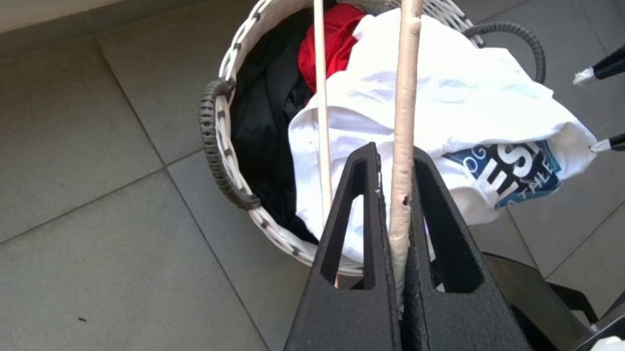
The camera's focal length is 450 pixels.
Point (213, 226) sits 751 mm from the camera.
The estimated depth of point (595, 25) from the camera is 1215 mm.
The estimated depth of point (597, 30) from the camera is 1216 mm.
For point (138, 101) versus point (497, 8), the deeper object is point (497, 8).
